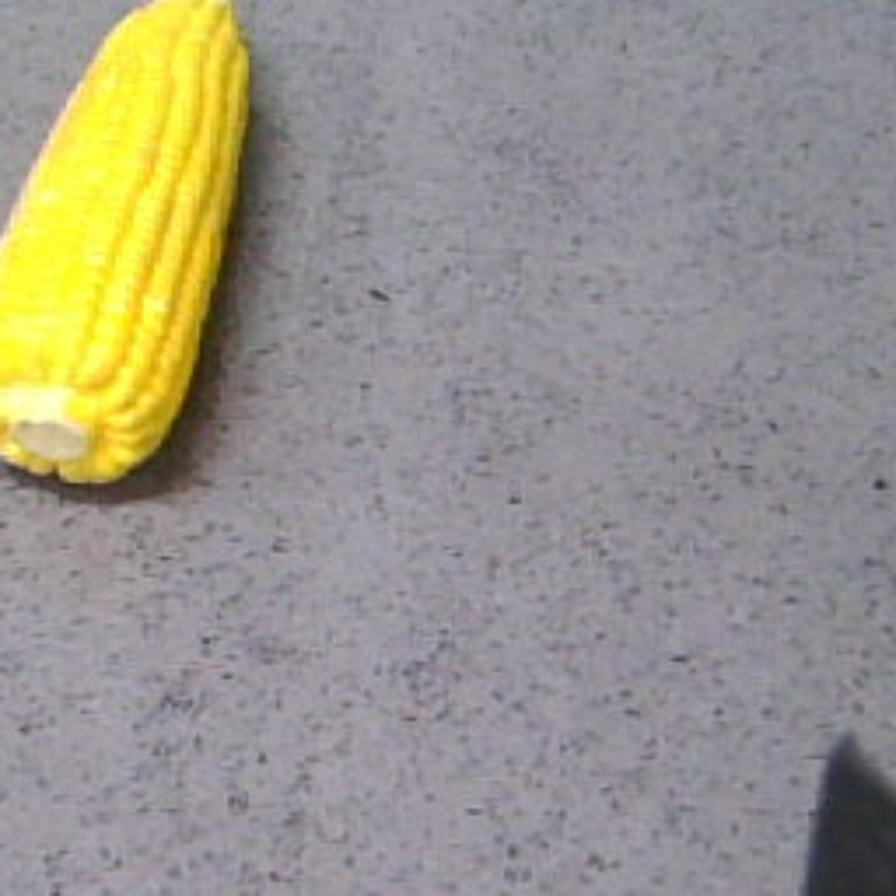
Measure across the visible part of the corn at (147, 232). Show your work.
Actual size ~ 4.7 cm
Edge pixels: (23, 191), (219, 256)
Size in the image = sqrt((219 - 23)**2 + (256 - 191)**2) = 206 px
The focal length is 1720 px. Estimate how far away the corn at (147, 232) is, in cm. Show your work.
Depth = focal length * actual size / size in the image = 1720 * 4.7 / 206 = 39.2 cm
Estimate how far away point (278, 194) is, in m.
0.465
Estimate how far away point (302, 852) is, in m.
0.326
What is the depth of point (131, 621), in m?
0.364
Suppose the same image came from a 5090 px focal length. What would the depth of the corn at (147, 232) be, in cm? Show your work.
Depth = focal length * actual size / size in the image = 5090 * 4.7 / 206 = 116.1 cm
